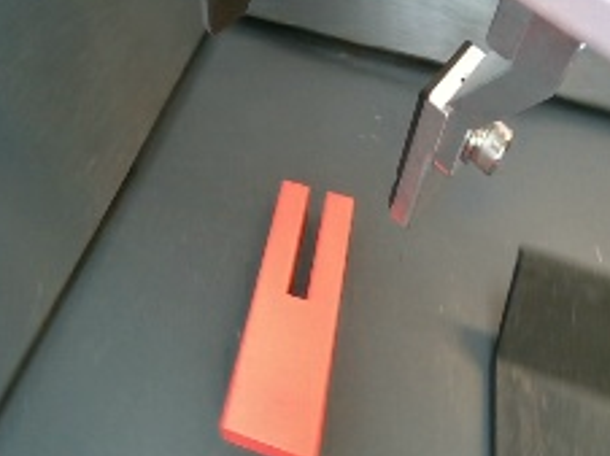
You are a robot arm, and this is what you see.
**Estimate the camera's range to the block. Use metres.**
approx. 0.193 metres

**Verify: width of the block > 0.02 metres?**
yes

